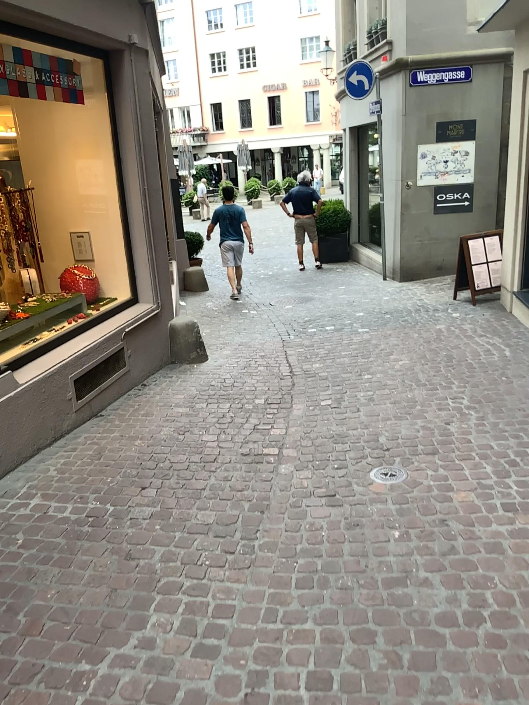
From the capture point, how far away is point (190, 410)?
14.7ft

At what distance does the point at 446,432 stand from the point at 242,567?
184 centimetres

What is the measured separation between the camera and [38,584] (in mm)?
2482

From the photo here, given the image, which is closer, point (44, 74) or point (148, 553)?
point (148, 553)

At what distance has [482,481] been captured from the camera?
3.13 metres

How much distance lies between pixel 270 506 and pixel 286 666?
108 cm

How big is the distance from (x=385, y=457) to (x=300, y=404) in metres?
1.08

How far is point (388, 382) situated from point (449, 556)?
7.65ft

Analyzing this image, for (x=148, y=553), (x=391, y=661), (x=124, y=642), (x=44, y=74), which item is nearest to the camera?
(x=391, y=661)

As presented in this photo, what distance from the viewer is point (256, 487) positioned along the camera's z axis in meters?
3.27

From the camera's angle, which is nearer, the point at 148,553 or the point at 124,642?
the point at 124,642

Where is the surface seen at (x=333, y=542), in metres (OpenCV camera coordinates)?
(0.32, 0.91, 2.70)

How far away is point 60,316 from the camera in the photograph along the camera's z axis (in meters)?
4.60

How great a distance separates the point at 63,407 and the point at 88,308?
119cm

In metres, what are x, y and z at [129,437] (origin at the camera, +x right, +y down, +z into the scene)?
(-0.90, 0.63, 3.96)

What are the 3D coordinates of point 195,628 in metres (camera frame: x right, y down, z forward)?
(-0.25, 1.07, 2.21)

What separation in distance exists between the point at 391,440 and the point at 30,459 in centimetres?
226

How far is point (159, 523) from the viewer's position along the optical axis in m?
2.91

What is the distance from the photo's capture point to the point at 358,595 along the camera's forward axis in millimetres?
2334

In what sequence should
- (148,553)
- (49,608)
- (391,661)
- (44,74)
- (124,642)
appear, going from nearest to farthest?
1. (391,661)
2. (124,642)
3. (49,608)
4. (148,553)
5. (44,74)

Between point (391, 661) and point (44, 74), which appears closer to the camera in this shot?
point (391, 661)

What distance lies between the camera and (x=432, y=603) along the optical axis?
7.41 ft

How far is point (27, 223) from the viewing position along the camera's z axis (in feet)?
15.5
